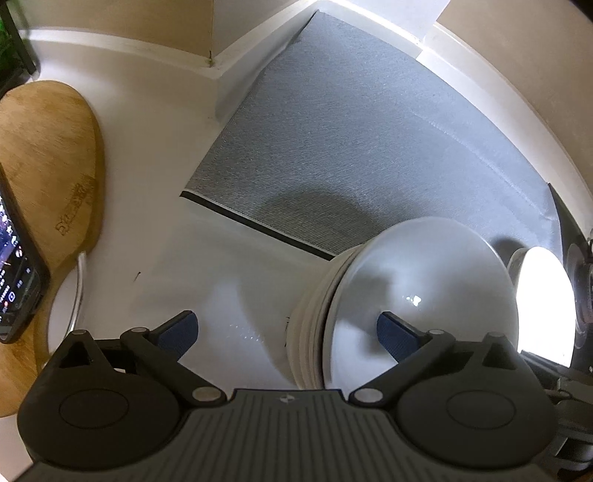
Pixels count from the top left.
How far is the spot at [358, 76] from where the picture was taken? About 0.258 metres.
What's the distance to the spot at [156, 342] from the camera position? About 0.096 metres.
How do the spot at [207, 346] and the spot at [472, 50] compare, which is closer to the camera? The spot at [207, 346].
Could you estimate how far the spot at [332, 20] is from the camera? About 0.254 metres.
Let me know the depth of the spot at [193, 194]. About 0.186 metres.
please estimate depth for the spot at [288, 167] About 0.211 metres.
